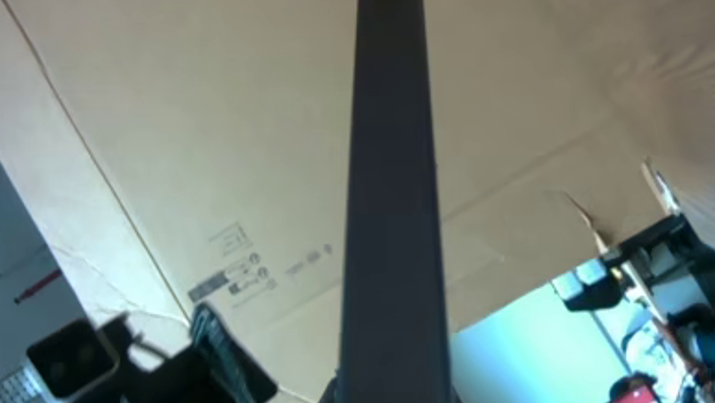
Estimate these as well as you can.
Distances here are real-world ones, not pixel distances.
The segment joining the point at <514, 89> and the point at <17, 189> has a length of 799 millimeters.
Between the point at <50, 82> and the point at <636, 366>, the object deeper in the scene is the point at <636, 366>.
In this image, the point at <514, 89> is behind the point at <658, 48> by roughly 330 millimeters.
